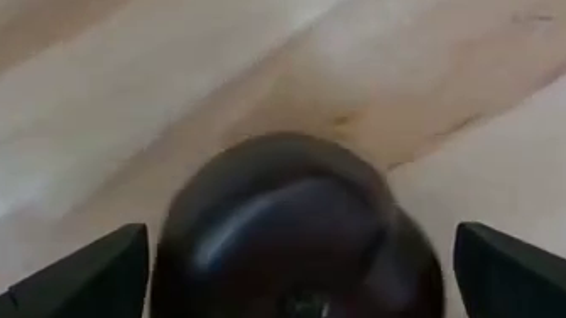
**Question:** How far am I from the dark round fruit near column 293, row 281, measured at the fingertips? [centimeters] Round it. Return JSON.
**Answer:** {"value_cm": 2}

